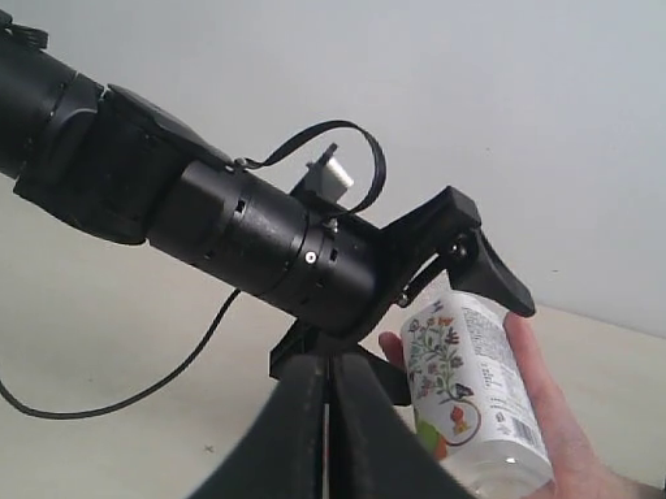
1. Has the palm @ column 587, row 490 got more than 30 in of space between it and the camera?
no
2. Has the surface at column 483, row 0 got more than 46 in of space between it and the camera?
no
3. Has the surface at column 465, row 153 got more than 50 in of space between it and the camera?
no
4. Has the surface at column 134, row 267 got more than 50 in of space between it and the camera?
no
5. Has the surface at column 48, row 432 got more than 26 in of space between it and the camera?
no
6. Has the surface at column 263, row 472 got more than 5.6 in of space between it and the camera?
no
